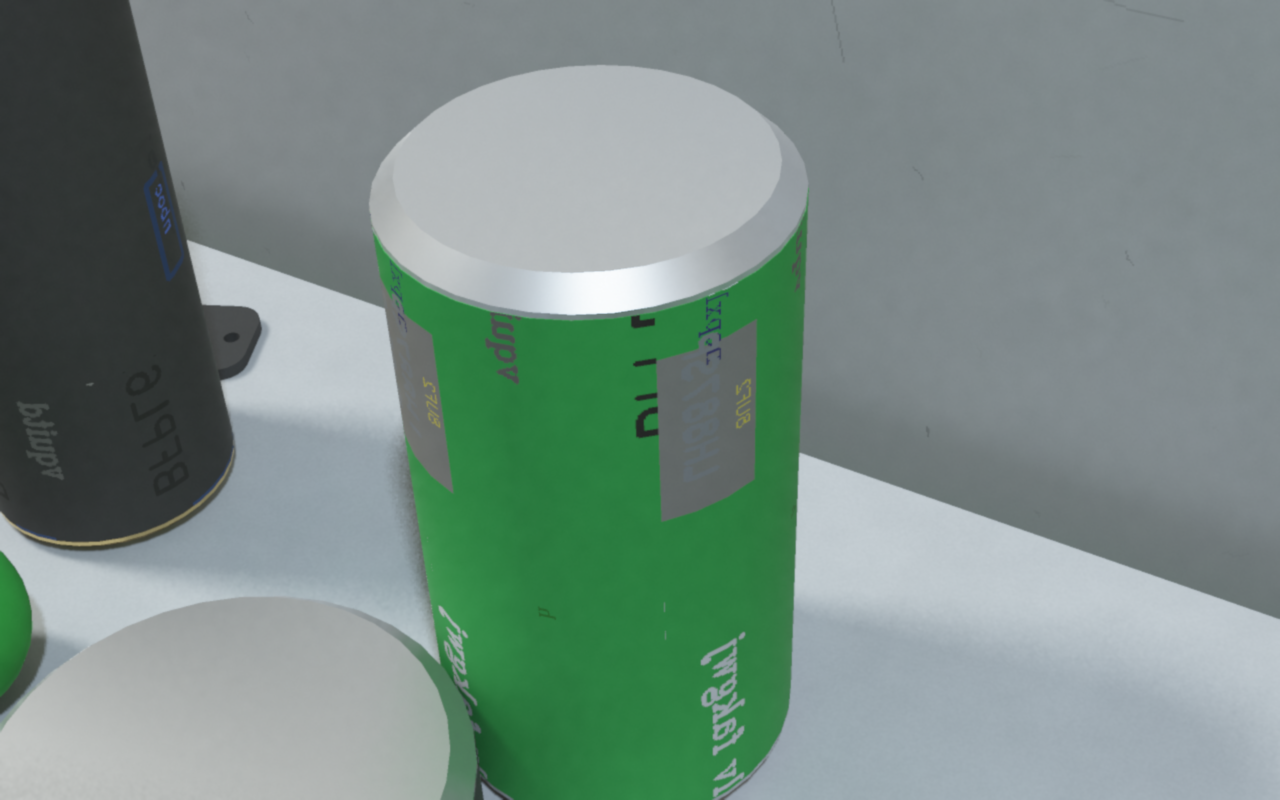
### Camera-to-can near x=603, y=421 range in m? Return JSON.
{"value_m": 0.248}

### Tell me: the spot at pixel x=415, y=760 or the spot at pixel x=805, y=439, which is nearer the camera? Return JSON.
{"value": "spot at pixel x=415, y=760"}

### What's the as-the-crow-flies distance from the can near x=603, y=421 to the spot at pixel x=570, y=270 in m? Return JSON.
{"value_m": 0.024}

### depth check: the spot at pixel x=681, y=551 beyond the spot at pixel x=177, y=429? Return JSON.
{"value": false}

